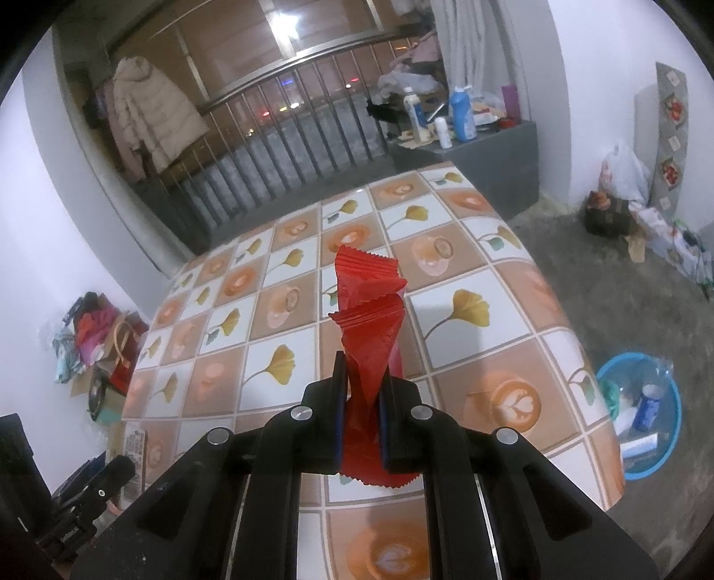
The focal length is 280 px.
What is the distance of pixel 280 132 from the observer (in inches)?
72.66

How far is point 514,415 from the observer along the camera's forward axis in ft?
0.54

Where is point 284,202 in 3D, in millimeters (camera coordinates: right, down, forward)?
(-647, -732, 2053)

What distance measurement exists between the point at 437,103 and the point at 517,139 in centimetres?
59.5

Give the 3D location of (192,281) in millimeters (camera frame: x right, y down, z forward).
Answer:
(-375, -27, 511)

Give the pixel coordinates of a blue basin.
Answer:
(643, 415)

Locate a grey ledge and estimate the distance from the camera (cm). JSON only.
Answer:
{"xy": [490, 151], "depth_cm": 79.2}

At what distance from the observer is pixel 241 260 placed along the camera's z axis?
48.4 cm

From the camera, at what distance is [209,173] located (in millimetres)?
1926

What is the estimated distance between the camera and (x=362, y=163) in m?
2.12

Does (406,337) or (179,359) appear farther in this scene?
(179,359)

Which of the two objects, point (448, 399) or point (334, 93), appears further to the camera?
point (334, 93)

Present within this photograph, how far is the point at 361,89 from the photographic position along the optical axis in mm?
1701

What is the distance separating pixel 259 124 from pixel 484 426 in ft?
7.69

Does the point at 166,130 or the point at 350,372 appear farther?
the point at 166,130

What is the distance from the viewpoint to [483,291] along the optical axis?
0.25m

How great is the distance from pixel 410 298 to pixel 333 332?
87mm

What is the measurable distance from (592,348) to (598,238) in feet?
1.78

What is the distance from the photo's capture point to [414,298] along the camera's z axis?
27.7 centimetres
